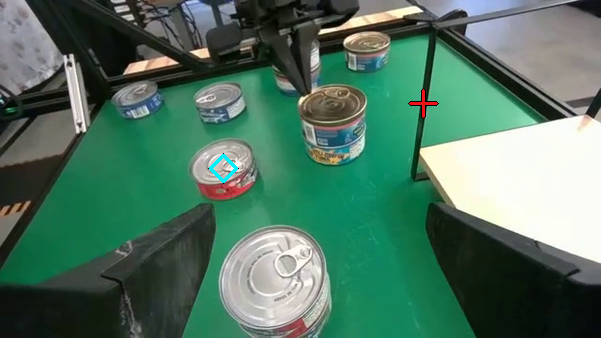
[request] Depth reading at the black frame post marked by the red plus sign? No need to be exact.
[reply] 29 cm
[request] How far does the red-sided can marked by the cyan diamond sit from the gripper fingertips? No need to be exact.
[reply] 30 cm
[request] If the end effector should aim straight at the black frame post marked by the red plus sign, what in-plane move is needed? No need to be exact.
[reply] Right by 11 cm, up by 1 cm
